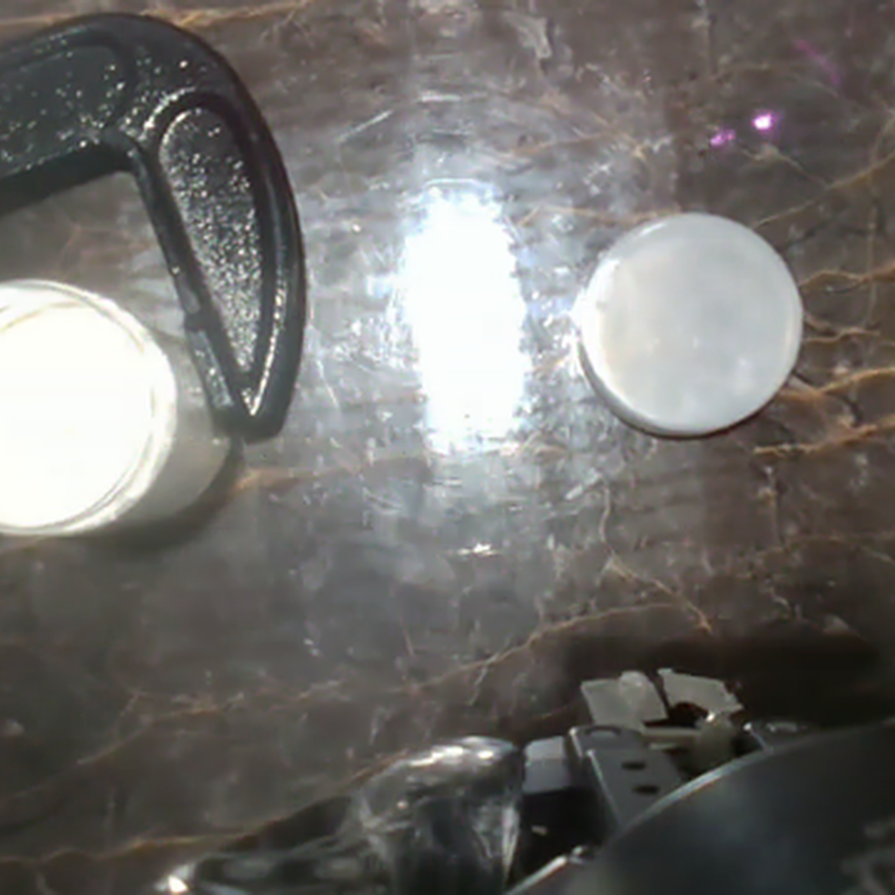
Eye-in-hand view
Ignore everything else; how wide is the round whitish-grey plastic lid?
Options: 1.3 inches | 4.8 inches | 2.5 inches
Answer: 2.5 inches
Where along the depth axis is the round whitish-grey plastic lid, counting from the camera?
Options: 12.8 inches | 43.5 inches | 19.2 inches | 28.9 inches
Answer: 12.8 inches
